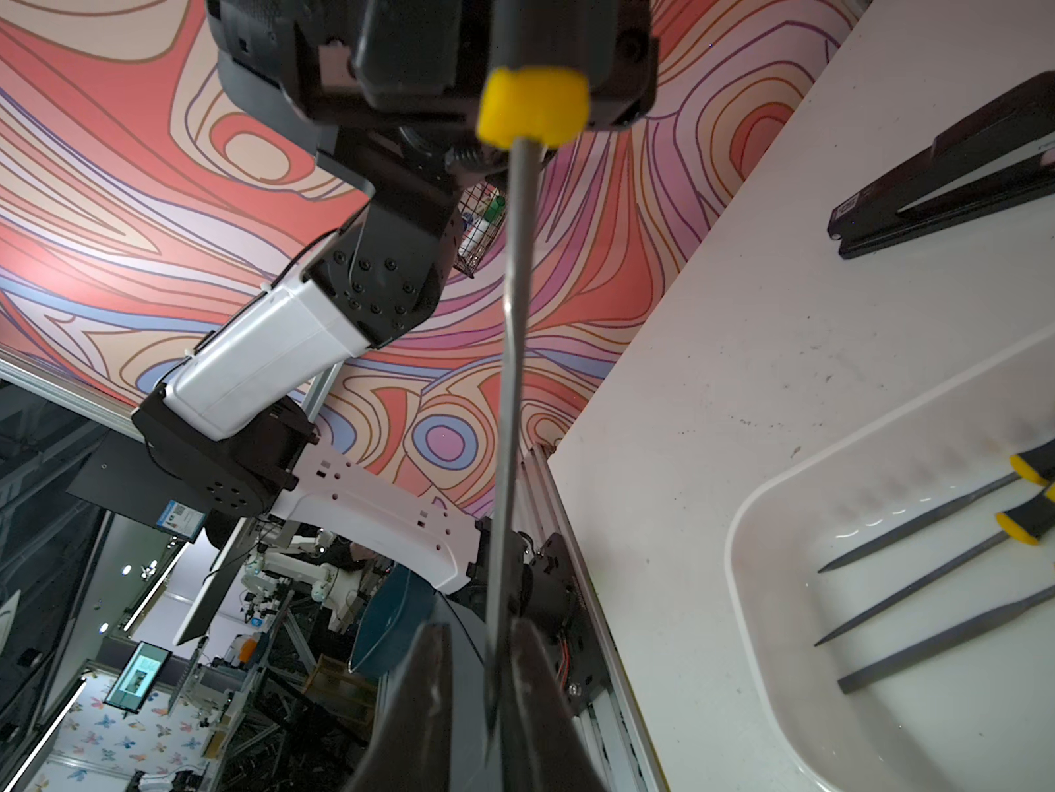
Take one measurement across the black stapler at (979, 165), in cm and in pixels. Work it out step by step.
Actual size ≈ 6.5 cm
Edge pixels: (964, 118), (994, 211)
Size in the image = sqrt((994 - 964)^2 + (211 - 118)^2) = 98 px
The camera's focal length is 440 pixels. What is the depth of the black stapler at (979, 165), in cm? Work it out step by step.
Depth = focal length * actual size / size in the image = 440 * 6.5 / 98 = 29.2 cm
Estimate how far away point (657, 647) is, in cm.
39.5
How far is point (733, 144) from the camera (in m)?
0.63
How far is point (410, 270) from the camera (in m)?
0.24
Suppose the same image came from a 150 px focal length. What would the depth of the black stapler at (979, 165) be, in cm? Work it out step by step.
Depth = focal length * actual size / size in the image = 150 * 6.5 / 98 = 9.9 cm
